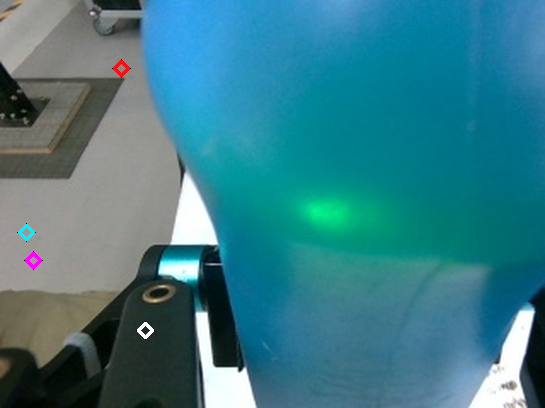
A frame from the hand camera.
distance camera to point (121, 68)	1.78 m.
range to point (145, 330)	0.06 m.
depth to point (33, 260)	1.13 m.
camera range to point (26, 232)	1.20 m.
